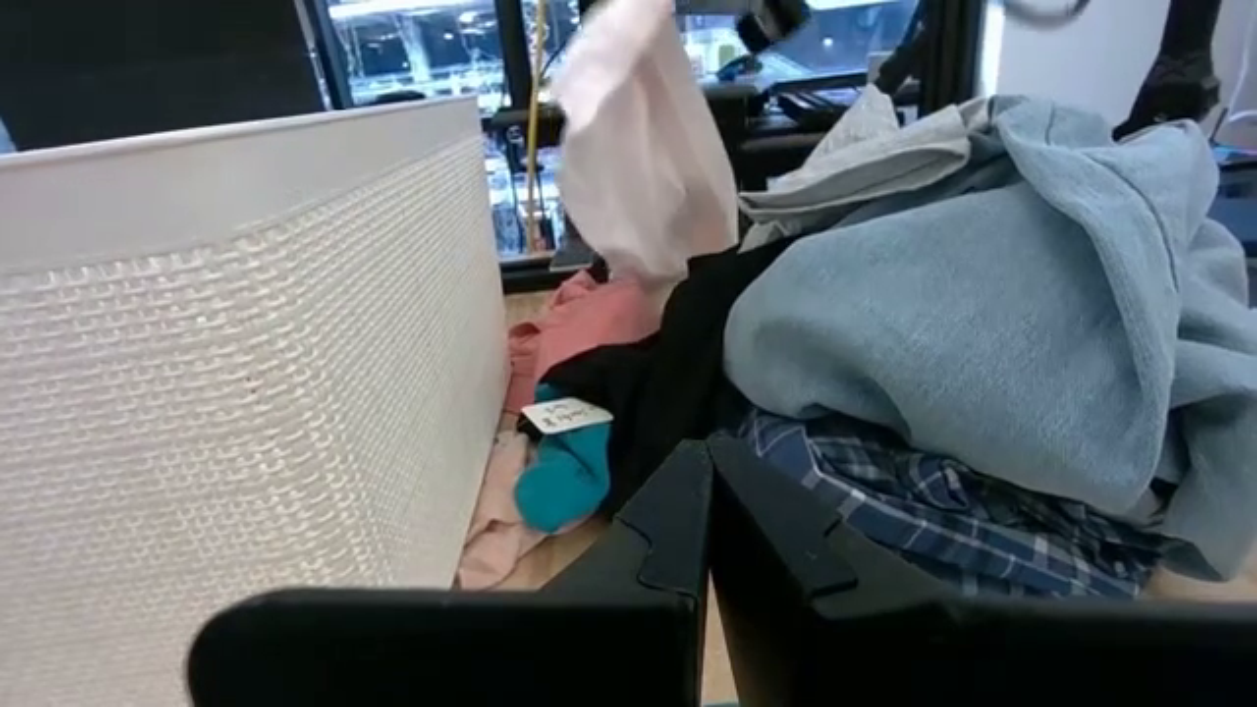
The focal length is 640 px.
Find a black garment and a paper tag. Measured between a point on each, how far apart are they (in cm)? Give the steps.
Black garment: at (656, 381), depth ≈ 40.7 cm
Paper tag: at (560, 415), depth ≈ 41.6 cm
Gap across the image ≈ 6.6 cm
Depth gap = 41.6 - 40.7 = 0.9 cm
Straight-line distance = sqrt(gap across the image^2 + depth gap^2) = sqrt(6.6^2 + 0.9^2) = 6.7 cm
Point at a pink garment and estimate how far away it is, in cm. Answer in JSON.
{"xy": [600, 315], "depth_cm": 49.4}
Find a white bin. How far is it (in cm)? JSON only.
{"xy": [256, 336], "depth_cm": 18.4}
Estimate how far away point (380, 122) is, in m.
0.251
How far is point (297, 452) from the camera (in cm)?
20.3
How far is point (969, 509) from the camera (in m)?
0.270
